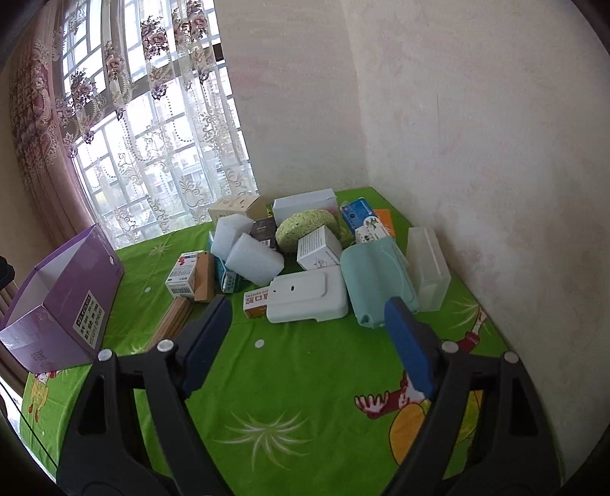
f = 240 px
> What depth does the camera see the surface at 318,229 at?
That's 276 millimetres.
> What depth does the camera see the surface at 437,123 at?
That's 206 millimetres.
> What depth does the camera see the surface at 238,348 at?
That's 213 millimetres.
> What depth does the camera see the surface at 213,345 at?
That's 84 millimetres.
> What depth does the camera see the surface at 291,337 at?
That's 217 millimetres.
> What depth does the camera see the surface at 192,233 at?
That's 436 millimetres.
